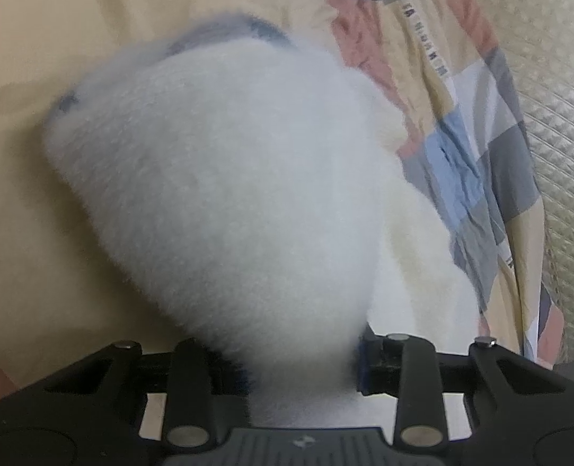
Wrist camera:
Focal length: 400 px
[request] Say which is nearer to the lens: the spot at pixel 1,131 or the spot at pixel 167,175.
[reply] spot at pixel 167,175
[request] What is the depth value of the spot at pixel 59,5, in cm? Leave out the unit.
[reply] 14.6
[request] Is the spot at pixel 180,151 nearer the camera than the spot at pixel 504,242, or is it the reverse?
[reply] spot at pixel 180,151
[request] Can you tell how much farther the camera is from the spot at pixel 562,99 than from the spot at pixel 164,152, in cm? Leave out the unit.
[reply] 85.4
[request] how far is the spot at pixel 562,99 from the spot at pixel 167,175 in real life
I need it in cm. Leave out the unit.
[reply] 128.9
[request] dist the spot at pixel 1,131 to the spot at pixel 180,151, in cm? Leave out the unit.
[reply] 8.9
[request] How far do you reckon the spot at pixel 164,152 is from the spot at pixel 504,242, in cm? Leave out the unit.
[reply] 85.5
